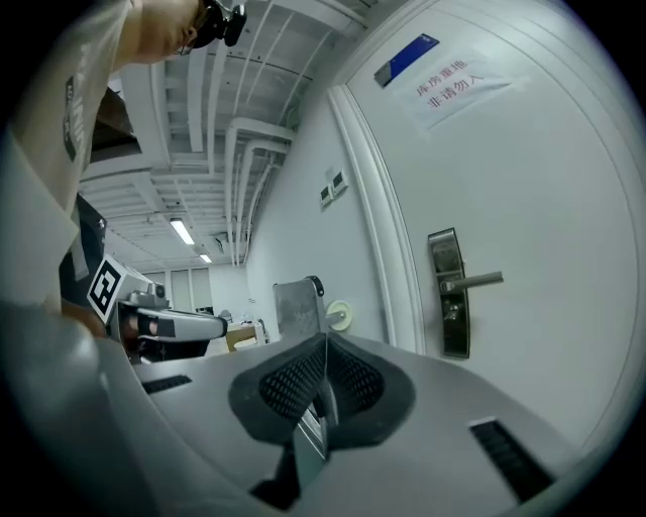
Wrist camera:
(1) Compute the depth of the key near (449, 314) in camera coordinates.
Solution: 0.31 meters from the camera.
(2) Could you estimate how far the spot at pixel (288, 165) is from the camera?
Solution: Estimated at 1.20 meters.
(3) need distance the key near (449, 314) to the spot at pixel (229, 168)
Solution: The distance is about 1.86 meters.
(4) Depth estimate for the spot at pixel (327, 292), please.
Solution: Looks like 0.79 meters.
